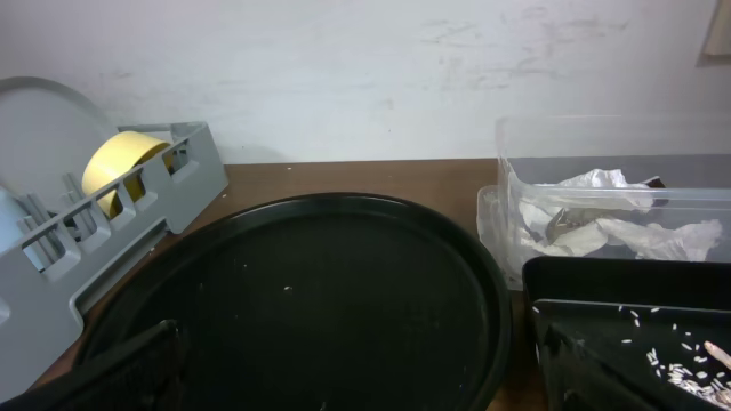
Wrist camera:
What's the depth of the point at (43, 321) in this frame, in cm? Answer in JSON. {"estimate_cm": 30.7}
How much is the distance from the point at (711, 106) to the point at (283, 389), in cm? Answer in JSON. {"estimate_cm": 65.2}
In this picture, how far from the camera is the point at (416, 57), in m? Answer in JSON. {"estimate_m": 0.541}
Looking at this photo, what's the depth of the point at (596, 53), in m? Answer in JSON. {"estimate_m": 0.499}
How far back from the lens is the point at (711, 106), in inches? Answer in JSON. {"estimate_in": 20.1}
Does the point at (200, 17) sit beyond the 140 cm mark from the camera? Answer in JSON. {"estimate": false}
